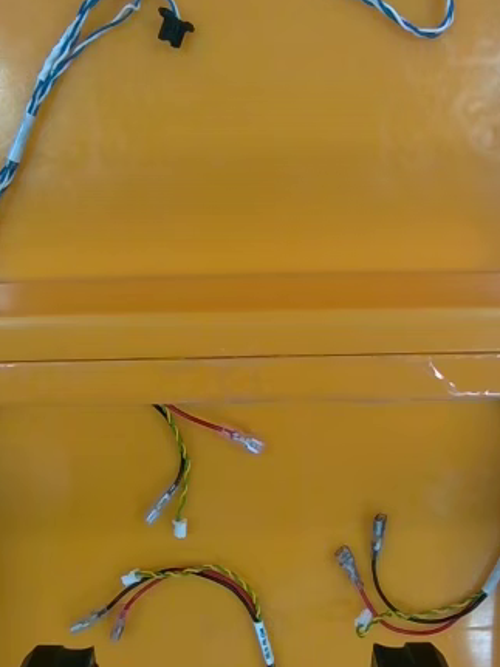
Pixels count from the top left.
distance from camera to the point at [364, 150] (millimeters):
250
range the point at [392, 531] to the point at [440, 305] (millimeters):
130
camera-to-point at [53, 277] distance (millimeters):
257
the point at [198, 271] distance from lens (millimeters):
258
